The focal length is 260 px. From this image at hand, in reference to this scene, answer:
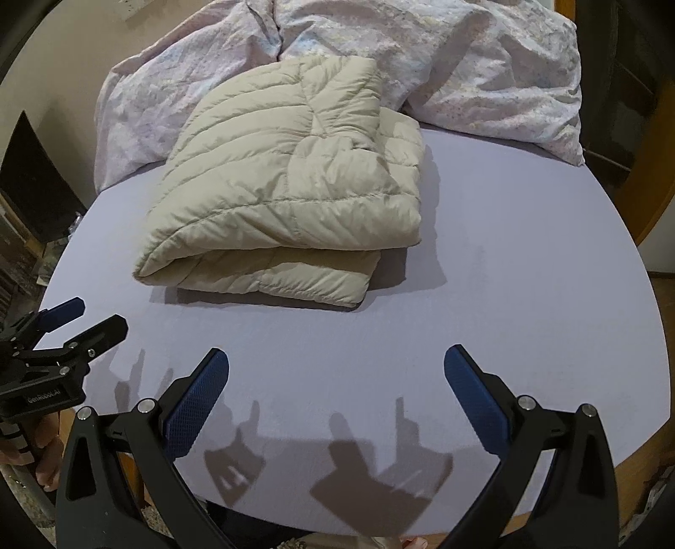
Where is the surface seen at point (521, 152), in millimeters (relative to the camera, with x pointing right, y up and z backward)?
(315, 207, -325)

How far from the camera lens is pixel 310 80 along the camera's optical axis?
23.4 cm

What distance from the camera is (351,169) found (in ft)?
0.552

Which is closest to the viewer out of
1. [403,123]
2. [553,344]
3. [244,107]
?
[553,344]

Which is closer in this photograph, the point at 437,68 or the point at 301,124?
the point at 301,124

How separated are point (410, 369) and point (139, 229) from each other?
16.68 inches

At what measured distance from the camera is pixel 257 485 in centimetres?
14.4

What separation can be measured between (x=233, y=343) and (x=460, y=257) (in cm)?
22.5

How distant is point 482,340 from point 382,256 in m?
0.119

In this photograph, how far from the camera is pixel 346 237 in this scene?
0.176 metres

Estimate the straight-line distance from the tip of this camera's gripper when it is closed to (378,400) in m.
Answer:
0.079

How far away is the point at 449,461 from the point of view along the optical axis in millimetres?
141

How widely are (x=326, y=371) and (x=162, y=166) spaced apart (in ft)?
1.773

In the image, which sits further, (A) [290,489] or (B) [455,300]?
(B) [455,300]

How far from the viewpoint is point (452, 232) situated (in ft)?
0.816

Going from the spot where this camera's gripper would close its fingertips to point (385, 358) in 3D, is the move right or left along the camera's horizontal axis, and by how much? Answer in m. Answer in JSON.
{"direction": "right", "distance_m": 0.037}

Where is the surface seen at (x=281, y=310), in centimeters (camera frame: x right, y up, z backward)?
(-4.8, -3.2, -22.4)

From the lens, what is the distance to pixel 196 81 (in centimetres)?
33.3

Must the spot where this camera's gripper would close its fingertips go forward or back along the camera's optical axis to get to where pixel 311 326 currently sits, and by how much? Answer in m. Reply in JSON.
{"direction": "forward", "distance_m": 0.084}

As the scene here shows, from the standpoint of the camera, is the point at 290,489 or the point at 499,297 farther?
the point at 499,297

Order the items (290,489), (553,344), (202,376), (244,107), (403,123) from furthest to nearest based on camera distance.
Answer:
(403,123)
(244,107)
(553,344)
(290,489)
(202,376)

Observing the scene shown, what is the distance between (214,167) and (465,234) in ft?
0.808

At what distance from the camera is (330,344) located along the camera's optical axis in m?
0.203

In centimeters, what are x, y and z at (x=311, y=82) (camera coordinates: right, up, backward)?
(-2.9, 21.4, -23.4)

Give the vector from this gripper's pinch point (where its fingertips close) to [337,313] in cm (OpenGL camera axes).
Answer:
(-0.1, 0.4, -8.8)

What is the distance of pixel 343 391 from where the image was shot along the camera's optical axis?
7.15 inches

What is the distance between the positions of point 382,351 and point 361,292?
50 millimetres
